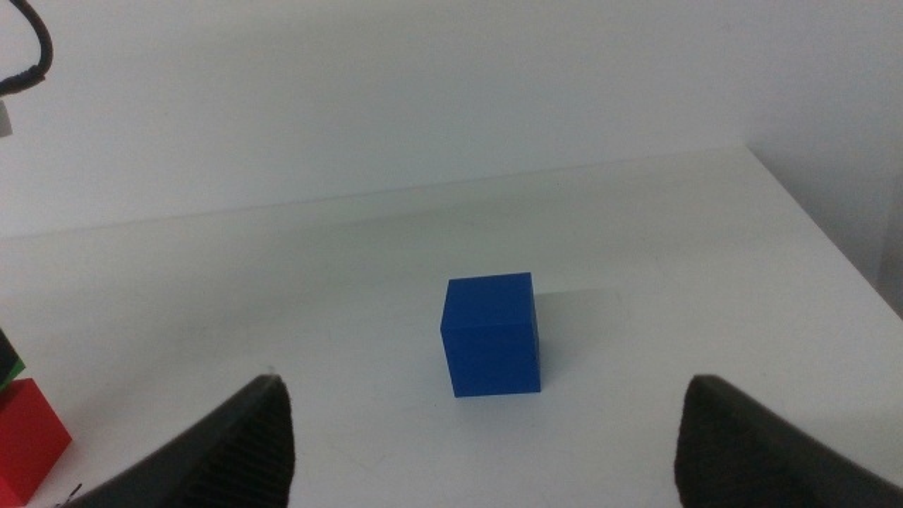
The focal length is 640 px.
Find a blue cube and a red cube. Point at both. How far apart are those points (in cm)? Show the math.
Blue cube: at (490, 339), depth ~ 33.9 cm
Red cube: at (35, 439), depth ~ 35.9 cm
Gap in the image plane ~ 26.1 cm
Depth gap = 35.9 - 33.9 = 2.0 cm
Distance = sqrt(gap in the image plane**2 + depth gap**2) = sqrt(26.1**2 + 2.0**2) = 26.2 cm
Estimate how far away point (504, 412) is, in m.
0.36
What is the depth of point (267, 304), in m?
0.49
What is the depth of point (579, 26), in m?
0.57
